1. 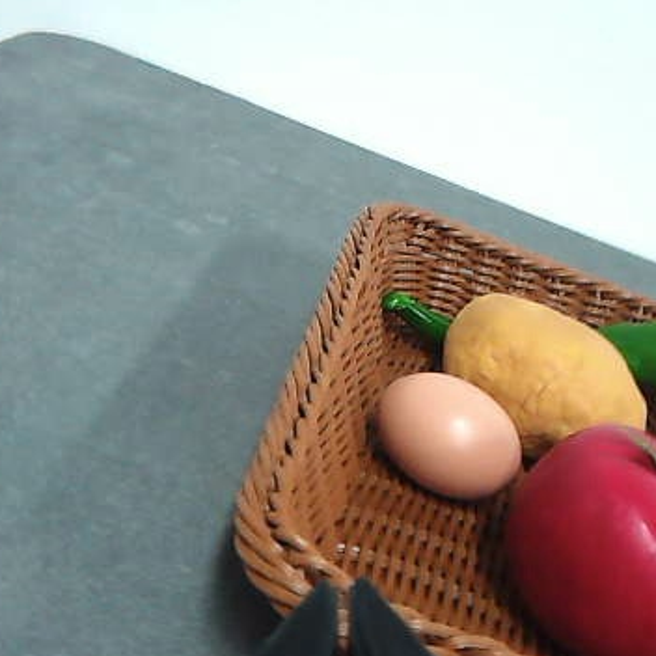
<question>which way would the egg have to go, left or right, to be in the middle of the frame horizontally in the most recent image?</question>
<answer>Left.</answer>
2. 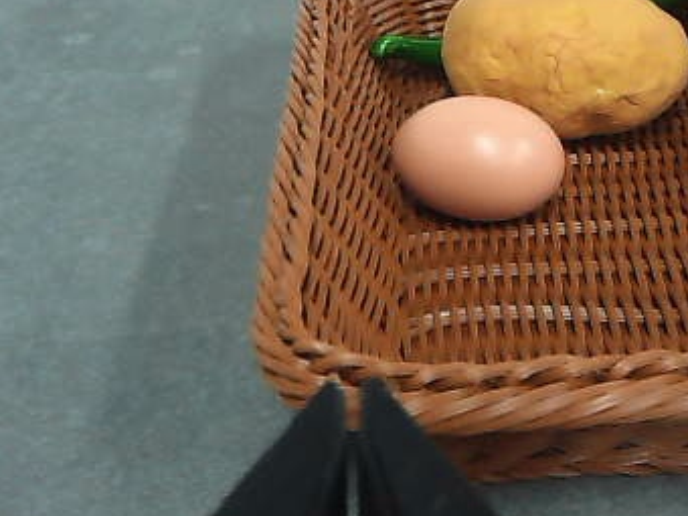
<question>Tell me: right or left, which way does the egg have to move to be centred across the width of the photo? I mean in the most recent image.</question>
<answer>Left.</answer>
